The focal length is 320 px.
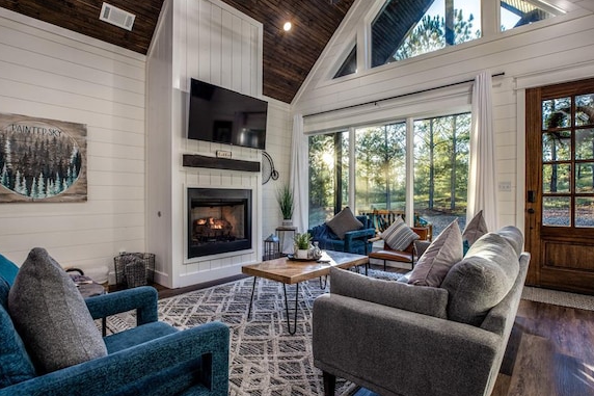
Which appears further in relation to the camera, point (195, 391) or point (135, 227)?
point (135, 227)

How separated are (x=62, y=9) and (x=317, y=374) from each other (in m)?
4.45

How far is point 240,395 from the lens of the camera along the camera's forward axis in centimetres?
184

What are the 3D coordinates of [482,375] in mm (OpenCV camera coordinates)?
(702, 672, 1211)

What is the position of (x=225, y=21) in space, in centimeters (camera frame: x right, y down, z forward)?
(-98, -243, 446)

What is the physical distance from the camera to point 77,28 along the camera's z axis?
12.5 feet

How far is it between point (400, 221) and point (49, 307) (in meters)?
3.90

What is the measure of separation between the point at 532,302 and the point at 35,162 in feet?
18.2

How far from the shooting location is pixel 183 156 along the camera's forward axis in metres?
4.00

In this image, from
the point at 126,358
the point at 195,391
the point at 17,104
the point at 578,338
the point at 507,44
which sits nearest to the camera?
the point at 126,358

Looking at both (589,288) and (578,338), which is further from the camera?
(589,288)

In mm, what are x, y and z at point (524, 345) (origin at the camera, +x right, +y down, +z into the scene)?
(1761, 1139, 2467)

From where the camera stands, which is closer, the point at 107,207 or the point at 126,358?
the point at 126,358

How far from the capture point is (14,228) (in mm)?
3427

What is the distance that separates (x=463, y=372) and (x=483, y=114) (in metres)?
3.74

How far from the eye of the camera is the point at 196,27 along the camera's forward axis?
413 centimetres

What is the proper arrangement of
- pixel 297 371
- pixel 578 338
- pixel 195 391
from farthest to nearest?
pixel 578 338 > pixel 297 371 > pixel 195 391

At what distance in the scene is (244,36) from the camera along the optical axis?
186 inches

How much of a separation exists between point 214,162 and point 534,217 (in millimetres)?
4042

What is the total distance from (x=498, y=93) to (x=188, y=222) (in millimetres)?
4276

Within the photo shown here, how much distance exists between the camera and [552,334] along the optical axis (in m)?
2.65

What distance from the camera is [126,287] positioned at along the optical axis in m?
3.95

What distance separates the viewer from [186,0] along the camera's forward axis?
13.1 ft
